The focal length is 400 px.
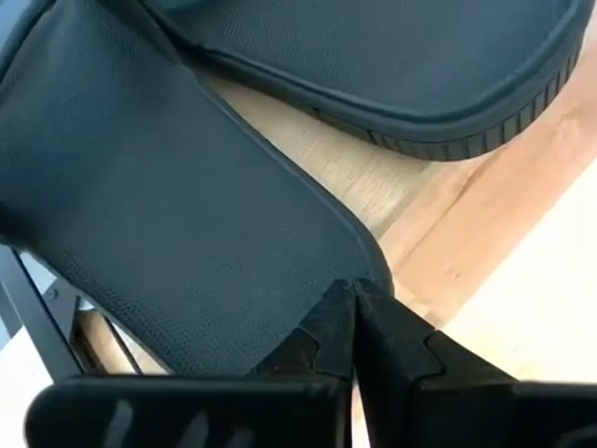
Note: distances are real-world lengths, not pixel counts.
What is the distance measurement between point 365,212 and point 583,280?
14.0 cm

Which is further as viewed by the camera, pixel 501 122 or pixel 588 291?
pixel 588 291

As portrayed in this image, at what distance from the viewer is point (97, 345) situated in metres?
0.35

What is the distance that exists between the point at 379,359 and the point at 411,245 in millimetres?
215

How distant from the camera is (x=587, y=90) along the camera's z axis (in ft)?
0.86

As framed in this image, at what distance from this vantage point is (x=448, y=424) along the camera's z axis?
0.04 metres

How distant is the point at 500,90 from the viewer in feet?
0.35

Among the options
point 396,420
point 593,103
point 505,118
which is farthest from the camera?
point 593,103

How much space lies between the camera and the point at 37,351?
0.35 m

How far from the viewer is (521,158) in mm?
264

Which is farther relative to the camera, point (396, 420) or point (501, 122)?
point (501, 122)

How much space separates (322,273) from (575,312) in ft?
0.59

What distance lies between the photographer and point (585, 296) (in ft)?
0.76

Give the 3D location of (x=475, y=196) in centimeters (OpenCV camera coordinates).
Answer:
(11.9, -1.9, 26.8)

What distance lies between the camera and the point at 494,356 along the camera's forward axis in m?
0.24

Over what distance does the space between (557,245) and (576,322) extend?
46 millimetres

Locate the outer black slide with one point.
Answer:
(139, 249)

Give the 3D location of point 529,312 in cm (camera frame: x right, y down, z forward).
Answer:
(13.9, 5.3, 23.8)
